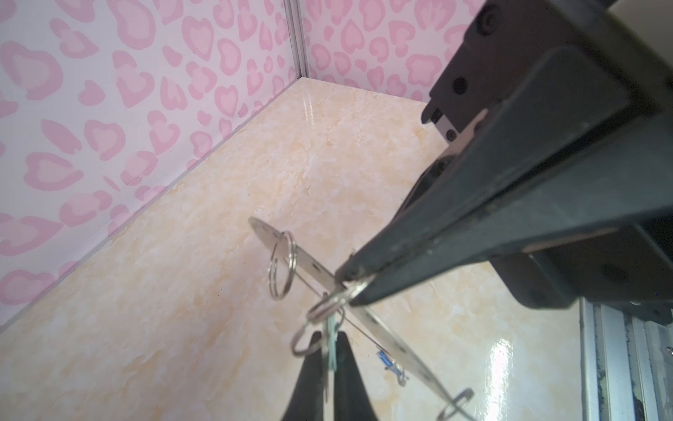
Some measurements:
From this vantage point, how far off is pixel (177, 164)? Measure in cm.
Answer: In camera coordinates, pixel (177, 164) has a depth of 54.3 cm.
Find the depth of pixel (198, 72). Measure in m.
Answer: From where the picture was taken, pixel (198, 72) is about 0.518 m away.
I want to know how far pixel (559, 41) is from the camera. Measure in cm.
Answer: The range from the camera to pixel (559, 41) is 6.4 cm.
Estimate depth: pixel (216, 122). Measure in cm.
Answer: Pixel (216, 122) lies at roughly 59.2 cm from the camera.
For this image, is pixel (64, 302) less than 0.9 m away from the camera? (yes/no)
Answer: yes
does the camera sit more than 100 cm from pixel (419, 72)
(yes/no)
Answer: no
